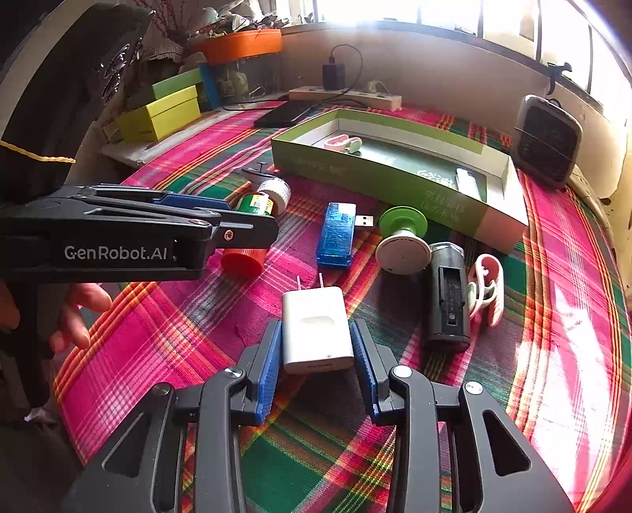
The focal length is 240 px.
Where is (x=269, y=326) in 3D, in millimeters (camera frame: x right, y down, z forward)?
(-21, 29, 111)

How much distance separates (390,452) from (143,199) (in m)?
0.20

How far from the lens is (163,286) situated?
158 mm

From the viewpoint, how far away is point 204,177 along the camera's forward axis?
0.847 ft

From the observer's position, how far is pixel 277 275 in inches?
6.25

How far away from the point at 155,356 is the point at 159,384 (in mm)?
77

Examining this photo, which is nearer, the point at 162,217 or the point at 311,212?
the point at 162,217

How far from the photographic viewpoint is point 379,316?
0.14 m

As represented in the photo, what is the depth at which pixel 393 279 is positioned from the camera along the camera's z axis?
0.495 feet

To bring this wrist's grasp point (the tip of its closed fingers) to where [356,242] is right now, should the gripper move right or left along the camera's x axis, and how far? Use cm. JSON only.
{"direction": "right", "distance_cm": 2.9}

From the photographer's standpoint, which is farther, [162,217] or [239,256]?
[239,256]

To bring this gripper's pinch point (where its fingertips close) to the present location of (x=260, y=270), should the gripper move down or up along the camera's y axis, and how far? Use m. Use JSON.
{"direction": "up", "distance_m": 0.033}

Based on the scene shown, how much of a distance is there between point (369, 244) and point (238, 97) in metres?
0.62

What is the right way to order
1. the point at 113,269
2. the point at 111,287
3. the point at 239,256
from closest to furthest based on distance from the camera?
the point at 113,269, the point at 239,256, the point at 111,287

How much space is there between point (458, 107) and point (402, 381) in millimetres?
587

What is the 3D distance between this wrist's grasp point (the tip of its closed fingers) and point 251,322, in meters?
0.04

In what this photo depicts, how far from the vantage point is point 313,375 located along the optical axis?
0.12 metres

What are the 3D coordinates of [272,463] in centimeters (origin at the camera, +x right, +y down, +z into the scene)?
(-2.0, 9.5, 8.6)

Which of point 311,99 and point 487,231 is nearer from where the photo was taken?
point 487,231

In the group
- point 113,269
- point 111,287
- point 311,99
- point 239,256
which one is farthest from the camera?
point 311,99

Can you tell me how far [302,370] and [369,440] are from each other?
0.161ft

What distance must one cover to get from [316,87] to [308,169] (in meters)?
0.43

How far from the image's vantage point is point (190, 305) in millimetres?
147

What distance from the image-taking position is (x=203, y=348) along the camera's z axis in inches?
5.01

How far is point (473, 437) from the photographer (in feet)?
0.14

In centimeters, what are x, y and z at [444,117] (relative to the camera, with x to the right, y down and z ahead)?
(27.8, -31.5, 39.5)

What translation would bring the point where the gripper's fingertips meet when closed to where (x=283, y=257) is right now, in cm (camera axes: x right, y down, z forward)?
(-2.3, -4.2, 3.9)
